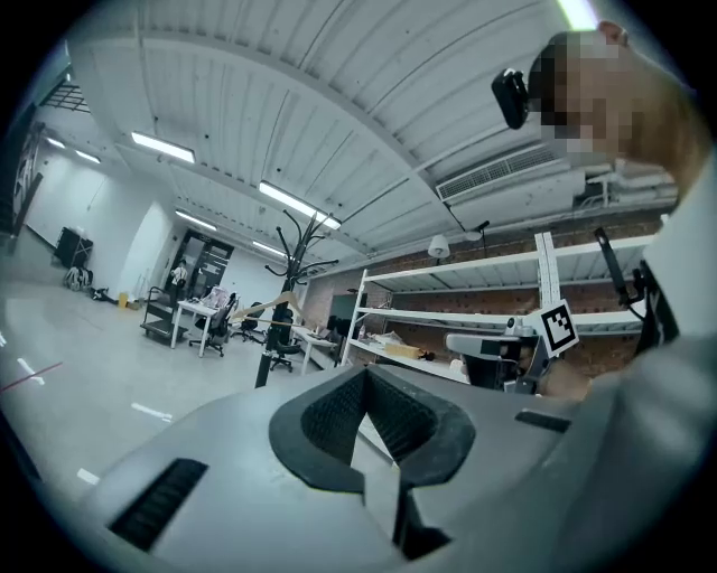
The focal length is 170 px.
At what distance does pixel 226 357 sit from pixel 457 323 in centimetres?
372.3

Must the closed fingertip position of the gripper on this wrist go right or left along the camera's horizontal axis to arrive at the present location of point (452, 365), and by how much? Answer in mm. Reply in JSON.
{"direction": "right", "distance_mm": 697}

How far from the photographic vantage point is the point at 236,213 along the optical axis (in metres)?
3.269

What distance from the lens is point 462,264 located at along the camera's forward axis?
130.8 centimetres

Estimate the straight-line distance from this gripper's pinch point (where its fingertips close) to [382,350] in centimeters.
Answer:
161.4

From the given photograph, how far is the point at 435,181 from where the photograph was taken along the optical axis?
163.2 centimetres

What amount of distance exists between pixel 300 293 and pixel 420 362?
200.99 inches

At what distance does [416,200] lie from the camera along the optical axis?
6.635 ft

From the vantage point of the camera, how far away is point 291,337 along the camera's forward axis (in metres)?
3.997

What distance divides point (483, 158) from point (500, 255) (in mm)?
1031

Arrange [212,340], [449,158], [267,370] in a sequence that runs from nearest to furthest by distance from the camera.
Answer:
[267,370], [449,158], [212,340]

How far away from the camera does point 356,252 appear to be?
378.6cm

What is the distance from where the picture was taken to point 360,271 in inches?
147.66

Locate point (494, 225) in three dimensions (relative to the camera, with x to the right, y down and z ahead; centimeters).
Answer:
(151.7, -67.7, 158.0)

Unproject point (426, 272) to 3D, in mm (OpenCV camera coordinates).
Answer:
(630, -119, 1582)

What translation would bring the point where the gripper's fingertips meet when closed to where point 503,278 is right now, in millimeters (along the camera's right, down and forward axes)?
(1262, -112, 1143)

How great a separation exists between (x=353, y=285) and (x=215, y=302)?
294.4cm

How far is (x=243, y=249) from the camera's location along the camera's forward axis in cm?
464.1

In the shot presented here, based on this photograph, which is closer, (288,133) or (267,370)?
(267,370)

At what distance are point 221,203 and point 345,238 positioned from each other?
296.0 cm

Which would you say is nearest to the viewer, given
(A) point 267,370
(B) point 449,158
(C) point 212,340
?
(A) point 267,370

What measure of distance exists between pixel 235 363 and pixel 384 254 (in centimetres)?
339.1

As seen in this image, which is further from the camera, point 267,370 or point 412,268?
point 412,268

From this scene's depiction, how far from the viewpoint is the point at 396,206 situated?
2225mm

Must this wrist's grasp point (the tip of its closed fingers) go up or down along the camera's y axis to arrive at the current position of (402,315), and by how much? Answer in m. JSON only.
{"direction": "down", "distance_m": 0.239}

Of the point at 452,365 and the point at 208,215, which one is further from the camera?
the point at 208,215

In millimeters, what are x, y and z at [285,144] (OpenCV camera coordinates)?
(-885, -1625, 1530)
